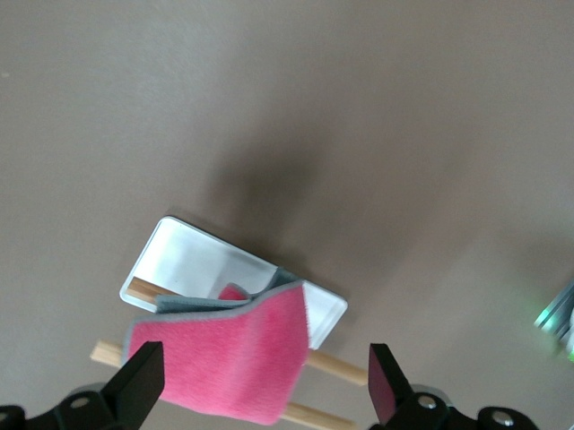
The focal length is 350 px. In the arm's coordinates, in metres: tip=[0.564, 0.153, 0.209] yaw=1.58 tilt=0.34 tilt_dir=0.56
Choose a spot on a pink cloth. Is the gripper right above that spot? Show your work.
Pink cloth: at (234, 362)
Going straight down, the gripper lands at: (241, 204)
Offset right in the picture ≈ -0.020 m
Offset up in the picture ≈ -0.079 m
Picture right, in the arm's axes = (cos(yaw), sin(yaw)) = (cos(1.58), sin(1.58)) = (-0.009, 1.000)
Picture up, in the arm's axes = (-sin(yaw), cos(yaw)) = (-1.000, -0.009)
Move = offset right * picture right + offset up * picture up = -0.020 * (-0.009, 1.000) + (-0.079) * (-1.000, -0.009) = (0.079, -0.019) m
Target = tip + move = (0.564, 0.153) + (0.079, -0.019) = (0.643, 0.134) m
Distance to move = sqrt(0.079^2 + (-0.019)^2) = 0.081 m
Lined up (within 0.02 m)? 0.081 >= 0.02, so no
